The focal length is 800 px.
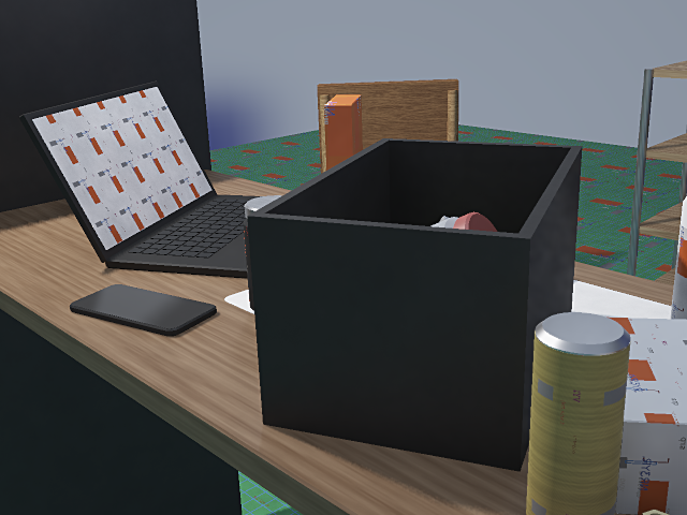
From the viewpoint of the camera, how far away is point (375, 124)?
241.3cm

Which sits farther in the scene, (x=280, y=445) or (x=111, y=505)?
(x=111, y=505)

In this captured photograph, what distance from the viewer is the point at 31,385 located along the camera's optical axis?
136.6 cm

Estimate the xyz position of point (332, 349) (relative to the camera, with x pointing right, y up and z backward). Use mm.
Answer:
(-8, -67, -584)

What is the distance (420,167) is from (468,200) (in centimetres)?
5.9

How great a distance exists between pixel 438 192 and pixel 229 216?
420 millimetres

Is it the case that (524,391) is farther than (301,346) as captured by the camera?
No

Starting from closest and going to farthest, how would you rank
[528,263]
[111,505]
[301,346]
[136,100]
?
[528,263], [301,346], [136,100], [111,505]

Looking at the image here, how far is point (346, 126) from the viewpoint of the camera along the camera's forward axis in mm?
959

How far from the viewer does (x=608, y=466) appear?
46.6 centimetres

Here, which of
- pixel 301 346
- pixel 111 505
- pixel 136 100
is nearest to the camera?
pixel 301 346

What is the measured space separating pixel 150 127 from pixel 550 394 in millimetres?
873

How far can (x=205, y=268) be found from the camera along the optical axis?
0.95 m

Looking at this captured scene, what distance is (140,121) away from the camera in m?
1.17

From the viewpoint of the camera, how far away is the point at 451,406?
1.846ft

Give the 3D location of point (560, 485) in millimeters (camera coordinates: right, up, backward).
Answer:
(127, -133, -470)

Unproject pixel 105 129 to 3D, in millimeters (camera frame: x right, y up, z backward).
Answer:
(-321, 173, -1087)

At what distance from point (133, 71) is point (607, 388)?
1.12 m

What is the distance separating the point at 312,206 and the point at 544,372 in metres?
0.27

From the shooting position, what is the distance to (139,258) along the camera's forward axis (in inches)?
39.04

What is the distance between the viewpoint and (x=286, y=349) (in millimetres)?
599

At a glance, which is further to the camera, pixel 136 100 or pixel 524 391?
pixel 136 100

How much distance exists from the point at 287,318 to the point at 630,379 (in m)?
0.24
